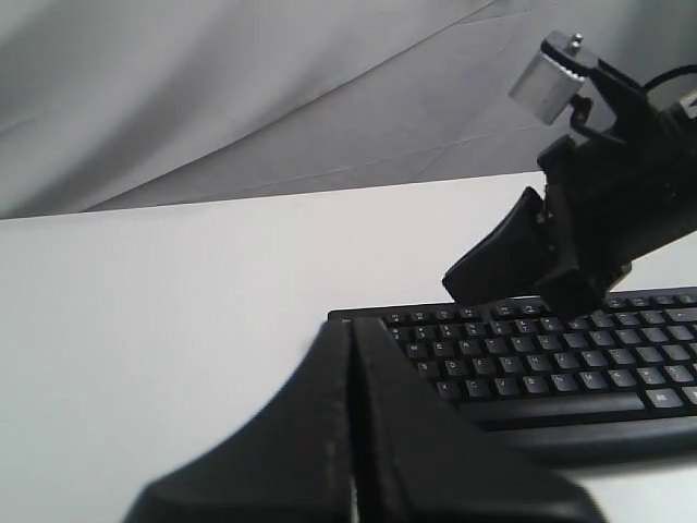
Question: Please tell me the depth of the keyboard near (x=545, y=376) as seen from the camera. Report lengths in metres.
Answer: Looks like 0.357 metres.

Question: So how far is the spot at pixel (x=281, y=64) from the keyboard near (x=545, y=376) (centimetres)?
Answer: Approximately 65.8 centimetres.

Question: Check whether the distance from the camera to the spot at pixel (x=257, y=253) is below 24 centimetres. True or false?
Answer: false

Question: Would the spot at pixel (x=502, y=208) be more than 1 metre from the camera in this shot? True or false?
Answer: false

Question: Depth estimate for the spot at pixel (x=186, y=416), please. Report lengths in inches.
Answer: Roughly 14.5 inches.

